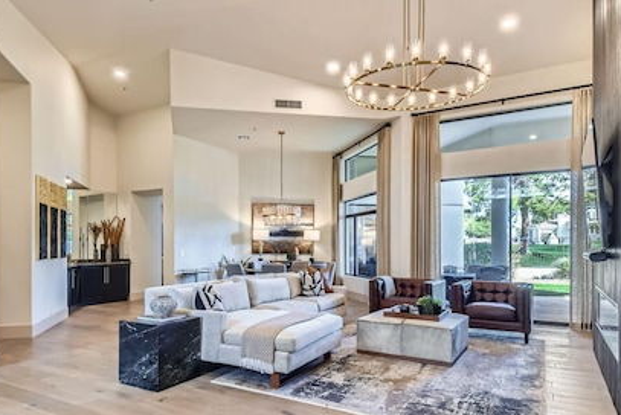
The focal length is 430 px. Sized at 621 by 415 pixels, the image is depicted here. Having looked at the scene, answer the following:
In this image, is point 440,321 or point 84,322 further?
point 84,322

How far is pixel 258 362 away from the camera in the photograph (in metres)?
3.92

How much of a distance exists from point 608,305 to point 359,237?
683 cm

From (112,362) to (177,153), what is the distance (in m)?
5.56

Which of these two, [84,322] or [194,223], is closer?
[84,322]

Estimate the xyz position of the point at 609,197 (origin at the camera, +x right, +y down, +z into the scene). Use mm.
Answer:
(2415, -57, 3727)

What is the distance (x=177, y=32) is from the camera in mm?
6211

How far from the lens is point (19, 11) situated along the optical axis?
556 centimetres

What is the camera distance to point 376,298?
704 centimetres

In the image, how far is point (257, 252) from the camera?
11.4 m

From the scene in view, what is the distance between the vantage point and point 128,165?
32.0 feet

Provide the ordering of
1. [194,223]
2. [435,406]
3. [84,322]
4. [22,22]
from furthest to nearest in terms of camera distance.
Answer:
[194,223], [84,322], [22,22], [435,406]

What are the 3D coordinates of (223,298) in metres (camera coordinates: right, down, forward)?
(-1.06, 1.11, 5.10)

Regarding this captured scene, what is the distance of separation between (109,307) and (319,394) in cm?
647

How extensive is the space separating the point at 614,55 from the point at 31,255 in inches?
269

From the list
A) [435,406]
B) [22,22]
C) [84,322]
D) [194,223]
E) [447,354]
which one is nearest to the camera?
[435,406]

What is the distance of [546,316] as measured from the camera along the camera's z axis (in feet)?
23.8

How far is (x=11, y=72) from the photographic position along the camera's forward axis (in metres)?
5.55

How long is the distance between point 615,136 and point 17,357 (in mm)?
6260

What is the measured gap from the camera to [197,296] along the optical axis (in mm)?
4601

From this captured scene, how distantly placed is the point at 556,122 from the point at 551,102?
33cm

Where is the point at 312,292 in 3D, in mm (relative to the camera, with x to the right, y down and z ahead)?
(6, 1432, 7141)
